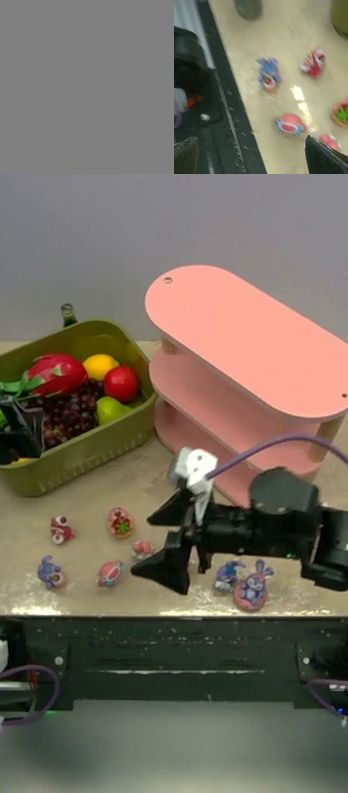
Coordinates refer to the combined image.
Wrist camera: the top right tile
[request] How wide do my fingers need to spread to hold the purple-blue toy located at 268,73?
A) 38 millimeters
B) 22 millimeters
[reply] A
